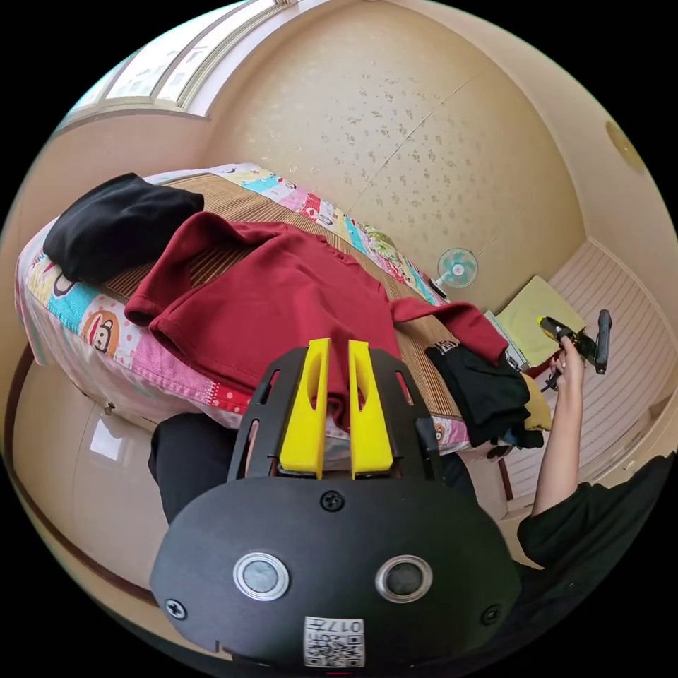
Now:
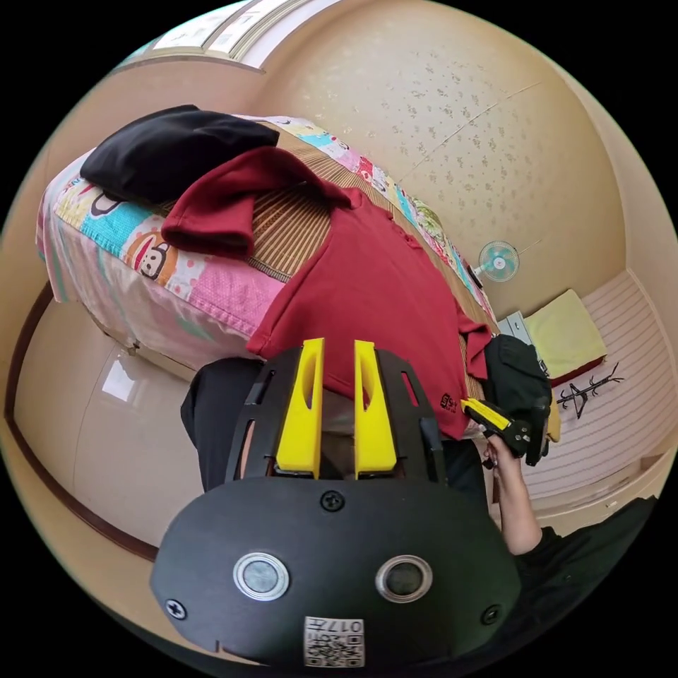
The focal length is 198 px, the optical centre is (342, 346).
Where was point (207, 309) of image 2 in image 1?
[145, 375]
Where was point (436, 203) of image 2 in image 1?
[386, 225]
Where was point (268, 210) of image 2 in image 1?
[197, 273]
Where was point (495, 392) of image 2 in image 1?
[466, 401]
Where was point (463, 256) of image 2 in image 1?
[423, 271]
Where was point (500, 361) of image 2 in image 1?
[466, 369]
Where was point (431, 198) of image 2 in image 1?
[381, 222]
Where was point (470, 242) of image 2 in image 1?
[426, 256]
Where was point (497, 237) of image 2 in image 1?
[452, 245]
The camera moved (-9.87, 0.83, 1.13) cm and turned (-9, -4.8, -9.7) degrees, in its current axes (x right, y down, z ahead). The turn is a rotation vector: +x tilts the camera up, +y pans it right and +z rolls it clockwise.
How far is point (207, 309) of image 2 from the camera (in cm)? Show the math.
In image 1: (145, 375)
Lens distortion: too large to triangulate
Depth by eye ≈ 21.5 cm
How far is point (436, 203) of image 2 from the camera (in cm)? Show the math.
In image 1: (386, 225)
Lens distortion: too large to triangulate
Depth by eye ≈ 148.3 cm
